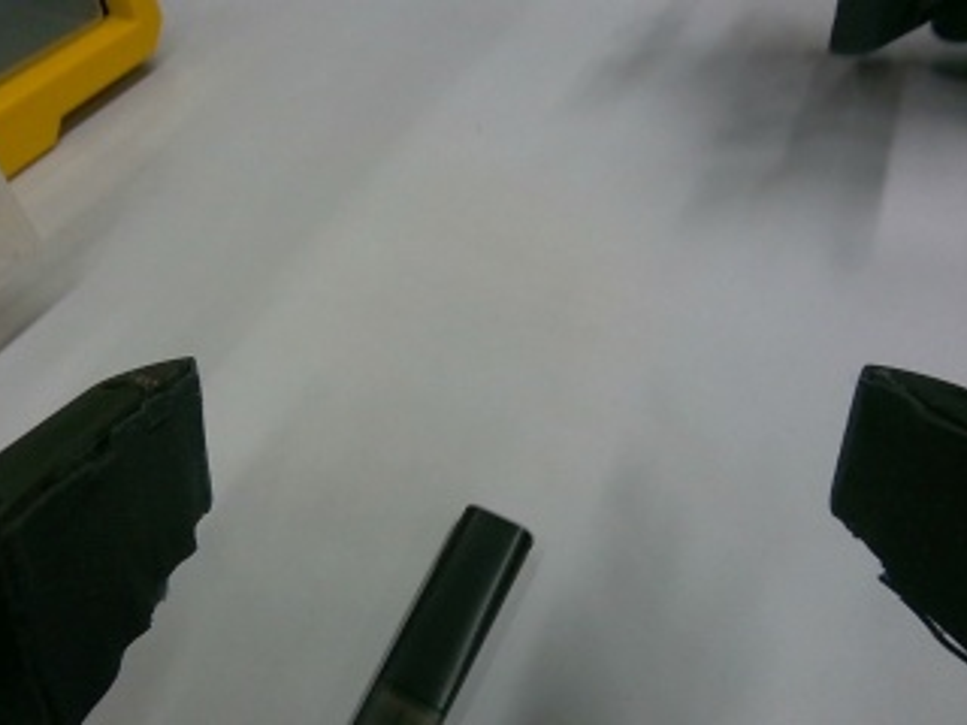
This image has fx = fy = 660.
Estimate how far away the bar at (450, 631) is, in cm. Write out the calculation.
True size ~ 1.8 cm
Edges: (410, 611), (482, 648)
Size in pixels = sqrt((482 - 410)**2 + (648 - 611)**2) = 81 px
Depth = focal length * true size / size in pixels = 660 * 1.8 / 81 = 14.7 cm
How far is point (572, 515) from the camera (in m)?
0.17
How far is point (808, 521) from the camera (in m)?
0.17
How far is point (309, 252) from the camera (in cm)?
23.0
